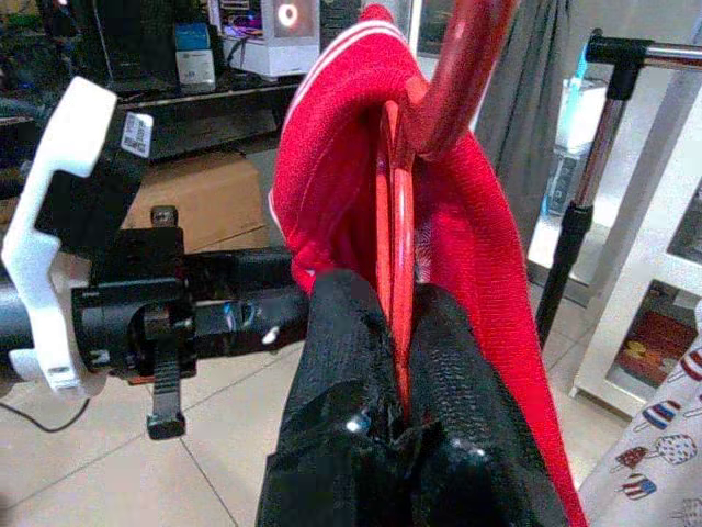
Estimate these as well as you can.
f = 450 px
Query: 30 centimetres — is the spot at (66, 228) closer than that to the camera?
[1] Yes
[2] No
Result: [1]
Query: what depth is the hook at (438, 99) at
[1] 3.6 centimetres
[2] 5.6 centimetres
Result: [2]
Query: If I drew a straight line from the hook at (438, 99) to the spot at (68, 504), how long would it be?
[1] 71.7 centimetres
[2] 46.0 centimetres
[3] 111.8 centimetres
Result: [3]
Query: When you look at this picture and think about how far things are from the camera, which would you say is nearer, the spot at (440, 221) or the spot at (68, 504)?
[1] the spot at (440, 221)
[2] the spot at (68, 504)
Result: [1]
